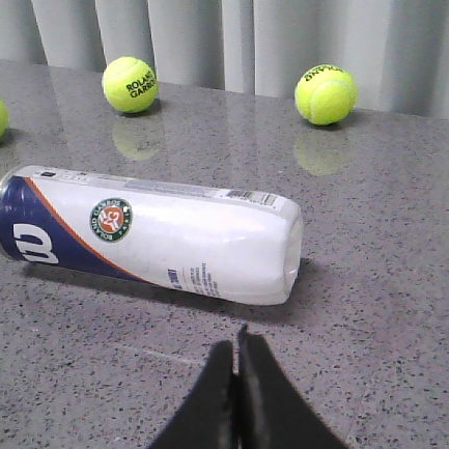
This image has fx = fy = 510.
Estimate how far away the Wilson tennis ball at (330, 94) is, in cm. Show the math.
Real size ~ 6.9 cm
Opposite edges: (295, 94), (356, 94)
Apparent size = 356 - 295 = 61 px
Distance from the camera = focal length * real size / apparent size = 510 * 6.9 / 61 = 57.7 cm
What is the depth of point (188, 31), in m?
0.710
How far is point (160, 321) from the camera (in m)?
0.340
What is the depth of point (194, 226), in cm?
30.5
